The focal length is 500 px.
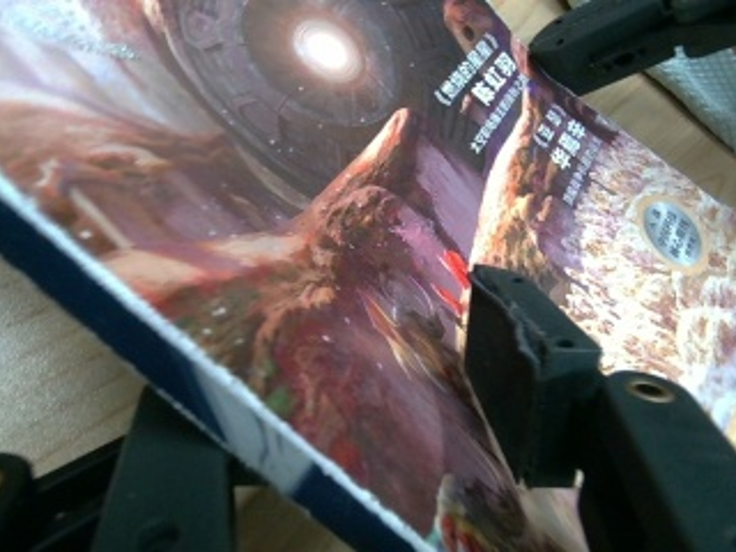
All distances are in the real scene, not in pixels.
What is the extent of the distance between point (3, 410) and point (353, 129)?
0.092 metres

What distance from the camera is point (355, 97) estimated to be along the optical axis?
0.120 m

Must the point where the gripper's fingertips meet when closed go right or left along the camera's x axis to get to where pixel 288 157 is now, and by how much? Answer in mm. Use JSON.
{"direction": "left", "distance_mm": 17}

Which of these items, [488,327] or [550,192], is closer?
[488,327]

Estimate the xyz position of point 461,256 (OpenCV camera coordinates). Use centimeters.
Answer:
(2.4, -0.5, 13.4)

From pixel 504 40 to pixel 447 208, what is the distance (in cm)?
8.4

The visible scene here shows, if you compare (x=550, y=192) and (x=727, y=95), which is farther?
(x=727, y=95)

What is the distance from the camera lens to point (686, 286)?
0.180m

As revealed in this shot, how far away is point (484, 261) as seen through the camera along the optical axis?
0.139 m

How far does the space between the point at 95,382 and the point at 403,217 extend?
3.13 inches

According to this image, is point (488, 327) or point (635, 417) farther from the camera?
point (488, 327)

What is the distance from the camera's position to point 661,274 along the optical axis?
177 millimetres

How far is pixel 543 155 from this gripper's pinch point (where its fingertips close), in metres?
0.092

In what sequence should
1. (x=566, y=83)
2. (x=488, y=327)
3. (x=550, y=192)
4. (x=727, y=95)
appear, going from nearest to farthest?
(x=488, y=327) < (x=550, y=192) < (x=566, y=83) < (x=727, y=95)

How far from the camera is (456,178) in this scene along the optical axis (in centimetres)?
14.4

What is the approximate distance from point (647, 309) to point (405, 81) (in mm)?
107

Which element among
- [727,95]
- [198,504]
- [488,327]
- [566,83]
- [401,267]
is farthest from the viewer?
[727,95]

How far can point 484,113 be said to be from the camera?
16.0cm

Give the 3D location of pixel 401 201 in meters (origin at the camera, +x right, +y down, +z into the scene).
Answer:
(0.008, -0.019, 0.128)

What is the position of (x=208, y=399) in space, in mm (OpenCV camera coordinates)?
(-21, 16, 63)

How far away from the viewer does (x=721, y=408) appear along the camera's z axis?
0.545 feet

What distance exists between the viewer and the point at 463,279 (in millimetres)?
128

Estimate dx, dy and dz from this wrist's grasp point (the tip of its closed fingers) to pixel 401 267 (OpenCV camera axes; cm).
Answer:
(0.5, -1.0, 0.6)

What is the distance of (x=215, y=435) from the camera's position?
0.206 ft

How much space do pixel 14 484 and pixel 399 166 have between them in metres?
0.106

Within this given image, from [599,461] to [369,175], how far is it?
81 millimetres

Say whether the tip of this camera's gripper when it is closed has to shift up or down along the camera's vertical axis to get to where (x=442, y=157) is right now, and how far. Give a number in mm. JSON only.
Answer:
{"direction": "up", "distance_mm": 41}
